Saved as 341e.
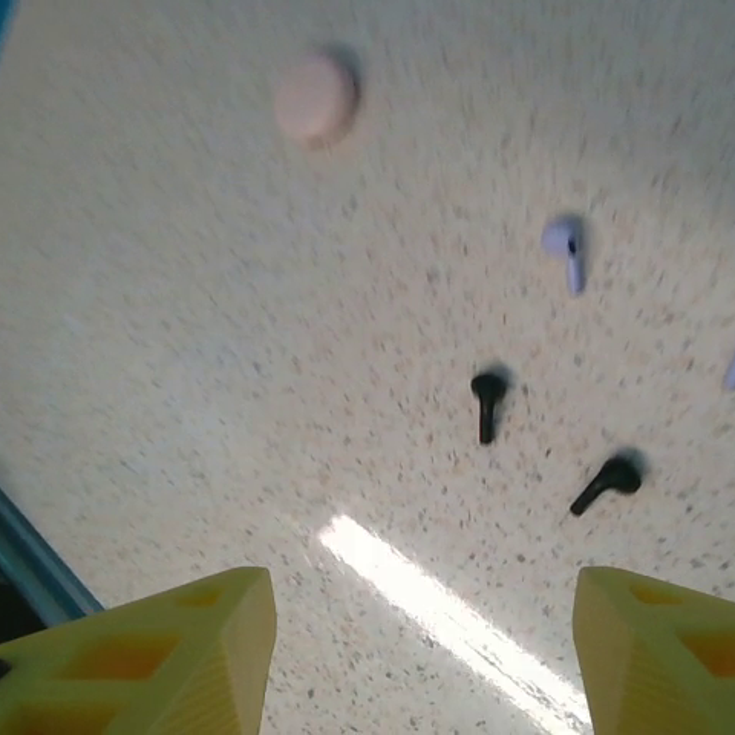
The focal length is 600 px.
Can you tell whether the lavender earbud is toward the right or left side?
Right.
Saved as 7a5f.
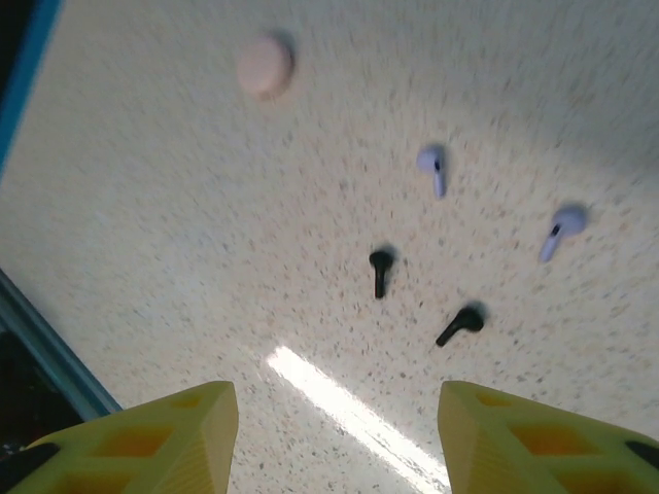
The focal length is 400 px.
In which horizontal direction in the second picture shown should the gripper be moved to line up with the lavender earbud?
Right.
